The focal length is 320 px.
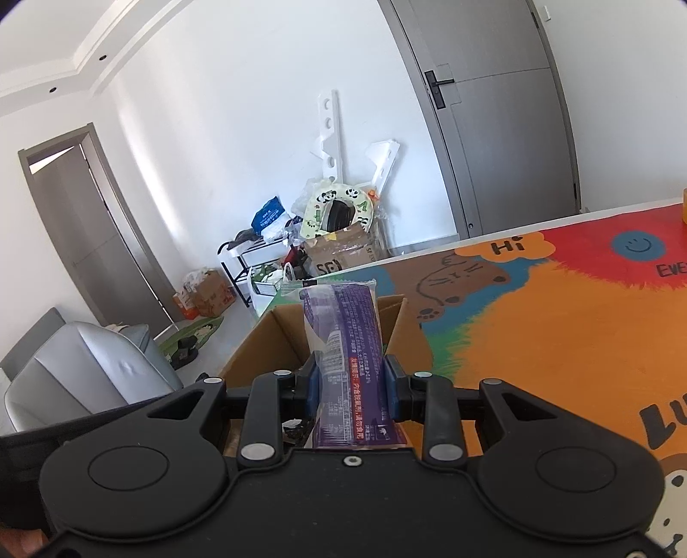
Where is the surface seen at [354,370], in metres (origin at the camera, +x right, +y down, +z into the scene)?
(0.001, 0.033, 0.122)

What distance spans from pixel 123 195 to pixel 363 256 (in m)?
2.107

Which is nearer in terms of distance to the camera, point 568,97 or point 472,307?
point 472,307

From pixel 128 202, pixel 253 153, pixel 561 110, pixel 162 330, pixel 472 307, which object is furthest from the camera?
pixel 162 330

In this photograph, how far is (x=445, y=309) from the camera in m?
0.400

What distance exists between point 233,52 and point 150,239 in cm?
167.8

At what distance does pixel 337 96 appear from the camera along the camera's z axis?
1.642 meters

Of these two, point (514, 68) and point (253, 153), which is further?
point (253, 153)

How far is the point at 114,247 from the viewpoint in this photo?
2.184 meters

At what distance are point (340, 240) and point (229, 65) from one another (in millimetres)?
1388

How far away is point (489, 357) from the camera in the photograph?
0.998 feet

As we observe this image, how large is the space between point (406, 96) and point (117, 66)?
2.360m

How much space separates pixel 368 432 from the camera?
0.333ft

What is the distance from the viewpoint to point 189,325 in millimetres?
2482

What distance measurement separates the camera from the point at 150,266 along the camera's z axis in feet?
7.849

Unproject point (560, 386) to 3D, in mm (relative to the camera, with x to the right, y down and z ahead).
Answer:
(189, 93, 237)

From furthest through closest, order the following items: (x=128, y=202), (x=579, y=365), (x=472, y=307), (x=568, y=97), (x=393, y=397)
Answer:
(x=128, y=202), (x=568, y=97), (x=472, y=307), (x=579, y=365), (x=393, y=397)

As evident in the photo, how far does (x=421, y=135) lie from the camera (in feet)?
5.493

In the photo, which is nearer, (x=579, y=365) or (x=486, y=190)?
(x=579, y=365)

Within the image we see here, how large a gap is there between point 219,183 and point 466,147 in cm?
167.6

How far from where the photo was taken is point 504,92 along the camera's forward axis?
4.667 feet

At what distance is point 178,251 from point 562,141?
3.026 meters

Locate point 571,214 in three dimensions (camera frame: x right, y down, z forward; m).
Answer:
(1.413, -0.450, 1.684)
